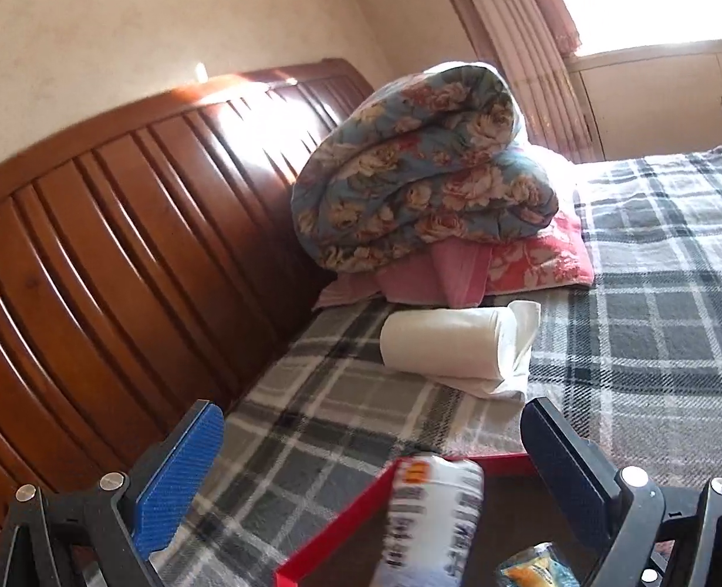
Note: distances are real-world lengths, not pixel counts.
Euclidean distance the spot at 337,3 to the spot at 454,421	189.7 cm.
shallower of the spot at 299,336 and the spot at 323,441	The spot at 323,441.
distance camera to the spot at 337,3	138.7 cm.
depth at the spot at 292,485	38.7 cm.
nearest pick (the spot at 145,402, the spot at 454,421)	The spot at 454,421.
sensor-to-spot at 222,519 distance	36.6 cm.
